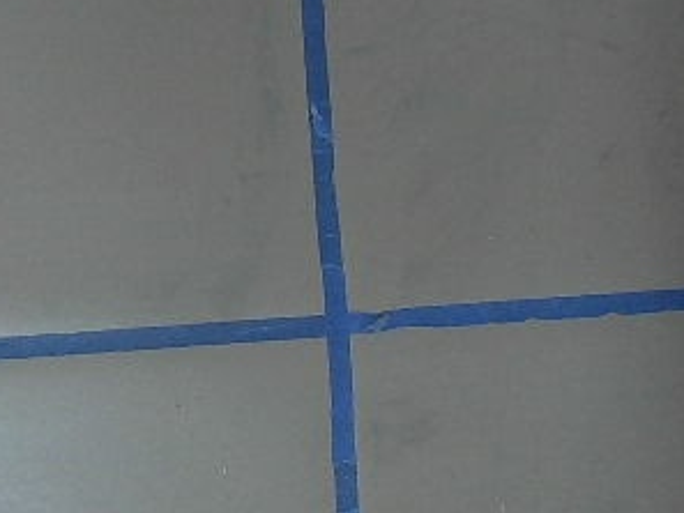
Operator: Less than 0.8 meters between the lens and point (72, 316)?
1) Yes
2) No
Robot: 1
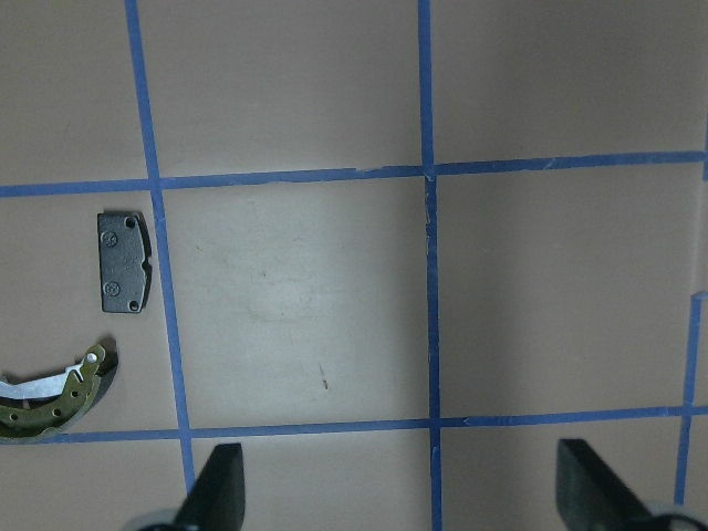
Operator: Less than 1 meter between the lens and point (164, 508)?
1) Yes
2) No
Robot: 1
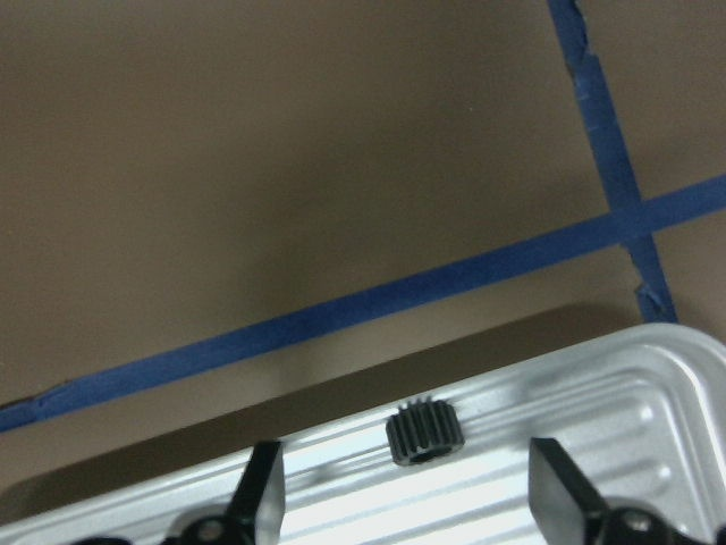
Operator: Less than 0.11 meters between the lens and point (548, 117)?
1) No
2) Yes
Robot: 1
